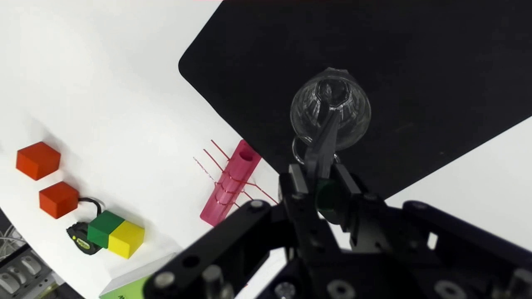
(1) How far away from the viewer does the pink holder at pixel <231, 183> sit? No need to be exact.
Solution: Approx. 47 centimetres
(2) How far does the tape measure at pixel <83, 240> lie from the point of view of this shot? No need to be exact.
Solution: Approx. 64 centimetres
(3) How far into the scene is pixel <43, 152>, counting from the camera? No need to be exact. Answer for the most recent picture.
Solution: Approx. 56 centimetres
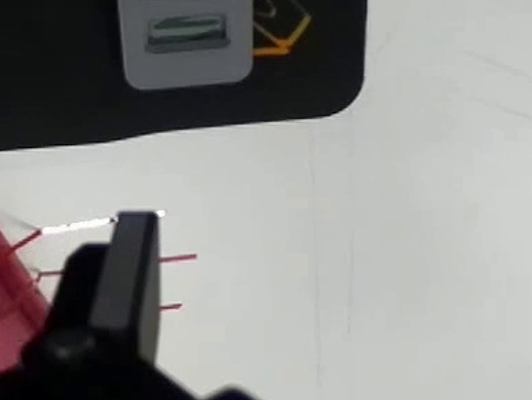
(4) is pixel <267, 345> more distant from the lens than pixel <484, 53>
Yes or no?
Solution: Yes
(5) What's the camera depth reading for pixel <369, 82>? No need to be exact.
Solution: Approx. 39 centimetres
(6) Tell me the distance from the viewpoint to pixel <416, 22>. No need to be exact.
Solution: Approx. 38 centimetres
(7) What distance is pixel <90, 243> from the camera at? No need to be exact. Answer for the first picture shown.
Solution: Approx. 63 centimetres
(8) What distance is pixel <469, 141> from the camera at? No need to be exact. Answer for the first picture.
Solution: Approx. 37 centimetres
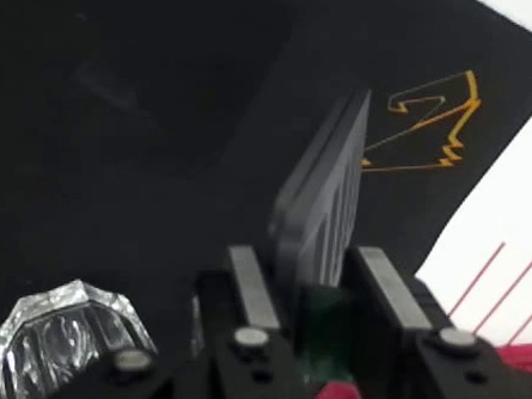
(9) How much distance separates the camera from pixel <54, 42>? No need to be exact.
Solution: Approx. 25 centimetres
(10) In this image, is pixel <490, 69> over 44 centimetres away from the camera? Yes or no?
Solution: No
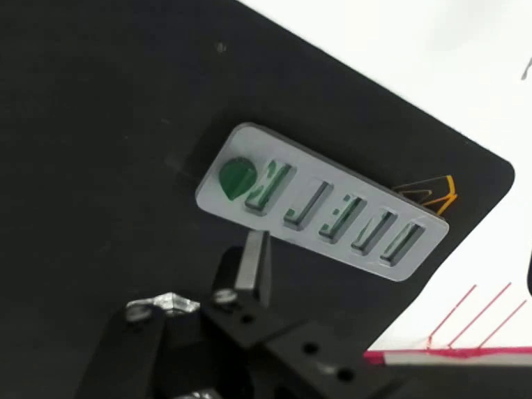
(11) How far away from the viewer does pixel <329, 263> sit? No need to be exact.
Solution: Approx. 29 centimetres
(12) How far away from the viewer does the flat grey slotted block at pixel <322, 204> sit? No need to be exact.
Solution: Approx. 25 centimetres
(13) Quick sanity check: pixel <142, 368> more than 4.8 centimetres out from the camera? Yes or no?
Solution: Yes
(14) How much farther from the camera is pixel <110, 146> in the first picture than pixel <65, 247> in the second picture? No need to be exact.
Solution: 10 centimetres
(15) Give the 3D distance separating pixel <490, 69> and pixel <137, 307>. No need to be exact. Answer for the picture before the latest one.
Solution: Approx. 17 centimetres
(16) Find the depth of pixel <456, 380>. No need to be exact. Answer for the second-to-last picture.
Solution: Approx. 12 centimetres
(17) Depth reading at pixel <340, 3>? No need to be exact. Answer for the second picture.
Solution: Approx. 36 centimetres
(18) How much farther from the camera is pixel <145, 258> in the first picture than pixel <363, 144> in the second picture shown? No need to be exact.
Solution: 24 centimetres
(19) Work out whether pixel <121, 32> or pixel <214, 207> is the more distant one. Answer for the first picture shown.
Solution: Pixel <214, 207>
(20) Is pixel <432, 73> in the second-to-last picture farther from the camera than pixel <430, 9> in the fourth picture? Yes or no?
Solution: Yes
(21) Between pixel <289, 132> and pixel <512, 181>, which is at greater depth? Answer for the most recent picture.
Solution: Pixel <512, 181>
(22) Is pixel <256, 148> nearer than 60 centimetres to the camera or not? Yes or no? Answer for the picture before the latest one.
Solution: Yes
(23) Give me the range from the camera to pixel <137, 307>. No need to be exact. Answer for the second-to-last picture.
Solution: Approx. 33 centimetres
